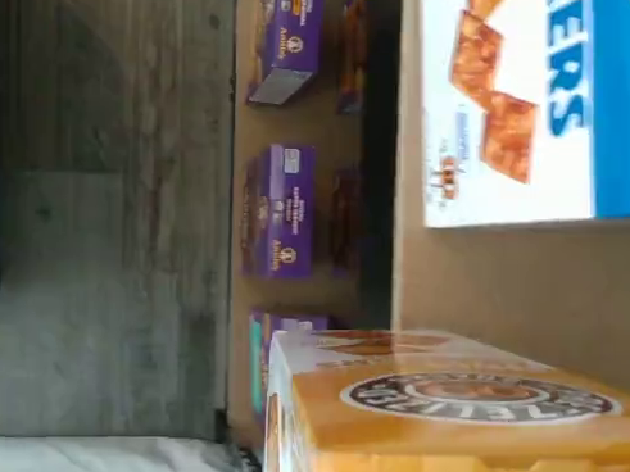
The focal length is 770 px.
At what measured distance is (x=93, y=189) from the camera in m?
1.008

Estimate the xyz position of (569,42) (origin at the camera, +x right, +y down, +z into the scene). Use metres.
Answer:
(0.074, -0.056, 0.230)

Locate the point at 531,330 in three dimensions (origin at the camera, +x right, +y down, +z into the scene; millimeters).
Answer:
(101, 44, 359)

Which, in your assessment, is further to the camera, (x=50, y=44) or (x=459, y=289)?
(x=50, y=44)

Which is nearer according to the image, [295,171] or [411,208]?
[411,208]

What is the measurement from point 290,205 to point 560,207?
0.562 meters

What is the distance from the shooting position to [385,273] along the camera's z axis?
1.199ft

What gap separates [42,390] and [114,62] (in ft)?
1.414

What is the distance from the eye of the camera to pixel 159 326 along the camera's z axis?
40.21 inches

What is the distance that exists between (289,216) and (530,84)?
546mm

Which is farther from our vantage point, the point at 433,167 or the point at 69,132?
the point at 69,132

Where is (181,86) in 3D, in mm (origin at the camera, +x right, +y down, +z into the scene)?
(-176, -197, 1038)

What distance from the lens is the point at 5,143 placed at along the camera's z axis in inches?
38.82

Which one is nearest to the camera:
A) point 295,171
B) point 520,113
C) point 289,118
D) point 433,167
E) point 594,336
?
point 520,113

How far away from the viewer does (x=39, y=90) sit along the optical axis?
997mm

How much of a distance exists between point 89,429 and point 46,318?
152mm

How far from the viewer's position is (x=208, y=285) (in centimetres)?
103.8

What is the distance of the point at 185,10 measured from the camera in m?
1.042

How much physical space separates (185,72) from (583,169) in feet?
2.869

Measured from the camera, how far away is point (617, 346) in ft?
1.211

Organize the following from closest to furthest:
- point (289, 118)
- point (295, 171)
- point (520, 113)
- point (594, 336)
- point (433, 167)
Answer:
point (520, 113) → point (433, 167) → point (594, 336) → point (295, 171) → point (289, 118)

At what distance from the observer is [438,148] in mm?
330

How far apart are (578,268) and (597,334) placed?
0.108ft
